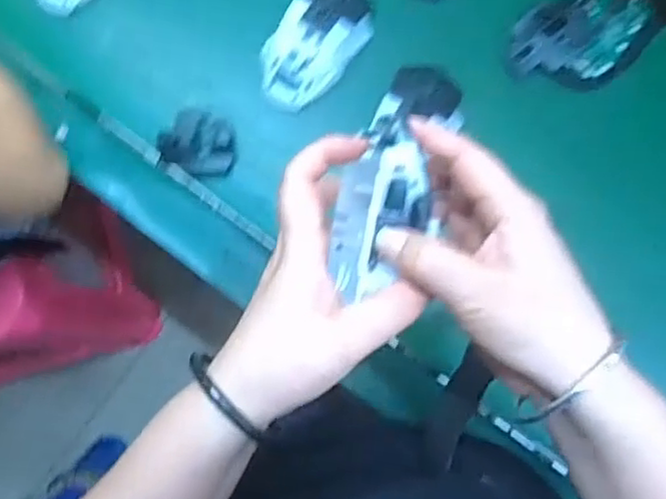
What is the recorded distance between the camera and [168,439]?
31.7 cm

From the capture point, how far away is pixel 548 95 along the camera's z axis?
0.589 m

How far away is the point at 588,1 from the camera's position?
0.586 meters

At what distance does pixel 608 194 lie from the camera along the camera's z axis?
604 millimetres

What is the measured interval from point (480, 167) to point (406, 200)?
0.039m

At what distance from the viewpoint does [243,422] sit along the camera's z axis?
31.7 cm

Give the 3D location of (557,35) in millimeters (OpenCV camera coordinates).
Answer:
(173, -170, 579)

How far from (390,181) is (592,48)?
0.341 meters

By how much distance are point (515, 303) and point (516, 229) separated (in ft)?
0.112

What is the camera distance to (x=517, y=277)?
31.1 centimetres

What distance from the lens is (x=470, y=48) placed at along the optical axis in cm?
58.0

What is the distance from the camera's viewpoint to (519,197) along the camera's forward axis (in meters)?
0.325

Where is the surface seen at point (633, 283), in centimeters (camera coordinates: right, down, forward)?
(24.0, 2.9, 60.4)

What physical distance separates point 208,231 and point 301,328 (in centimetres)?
27.9

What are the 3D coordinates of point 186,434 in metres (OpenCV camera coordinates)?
(-0.070, 0.087, 0.315)

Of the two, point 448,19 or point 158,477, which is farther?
point 448,19

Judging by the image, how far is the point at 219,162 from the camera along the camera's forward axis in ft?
1.877

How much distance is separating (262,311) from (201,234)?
0.265 m

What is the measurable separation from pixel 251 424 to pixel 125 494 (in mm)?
71
